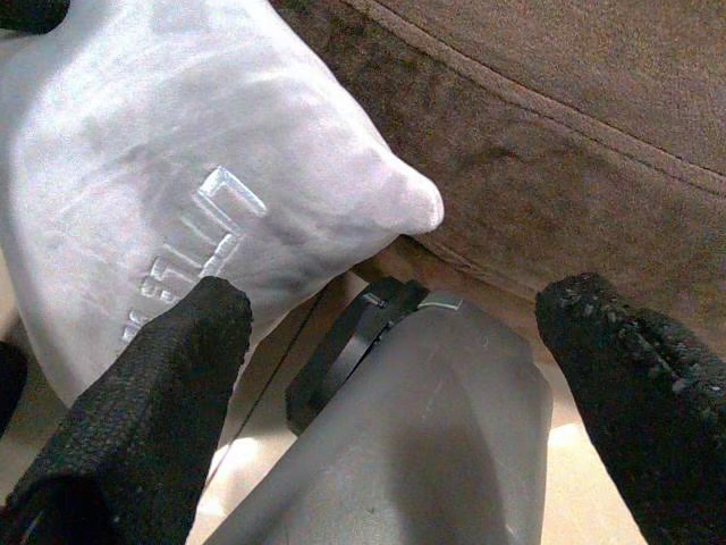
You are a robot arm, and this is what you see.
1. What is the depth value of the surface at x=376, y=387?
About 14.1 cm
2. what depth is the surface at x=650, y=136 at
About 16.9 cm
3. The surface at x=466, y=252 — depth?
About 27.9 cm
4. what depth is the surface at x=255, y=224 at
About 18.6 cm
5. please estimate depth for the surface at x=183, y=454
About 7.0 cm
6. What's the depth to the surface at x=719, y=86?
About 15.6 cm
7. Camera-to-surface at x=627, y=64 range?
About 15.9 cm
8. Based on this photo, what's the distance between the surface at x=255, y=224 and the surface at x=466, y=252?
About 14.1 cm
